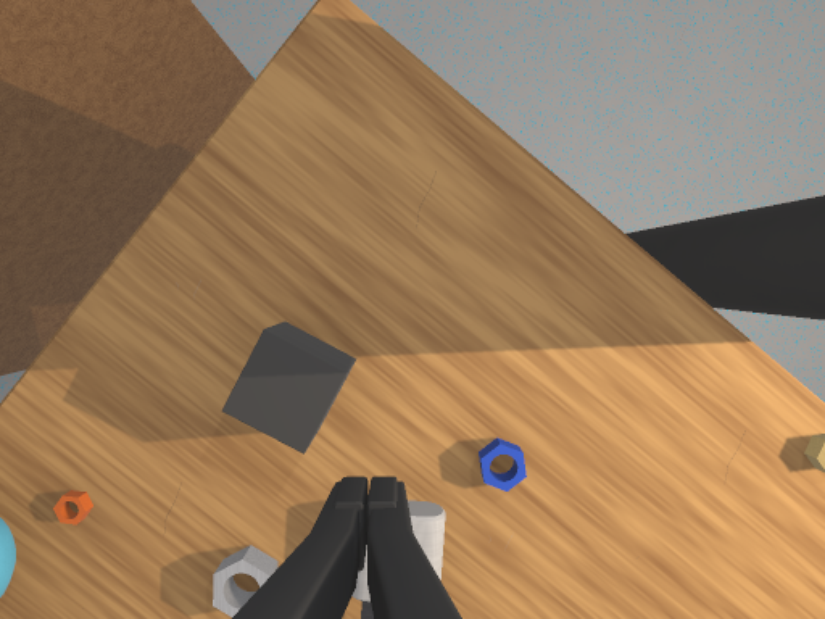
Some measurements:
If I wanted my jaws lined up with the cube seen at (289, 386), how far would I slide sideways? 1.4 inches to the left.
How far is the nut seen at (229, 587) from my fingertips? 5.7 inches.
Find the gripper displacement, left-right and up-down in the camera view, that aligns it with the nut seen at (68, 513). 5.8 inches to the left and 1.8 inches down.
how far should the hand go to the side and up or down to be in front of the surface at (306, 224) 1.4 inches to the left and 3.5 inches up.
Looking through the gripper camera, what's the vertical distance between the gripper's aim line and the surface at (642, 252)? 3.0 inches up.
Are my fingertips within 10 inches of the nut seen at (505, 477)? Yep.
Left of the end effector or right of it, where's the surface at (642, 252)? Right.
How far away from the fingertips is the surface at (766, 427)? 8.0 inches.
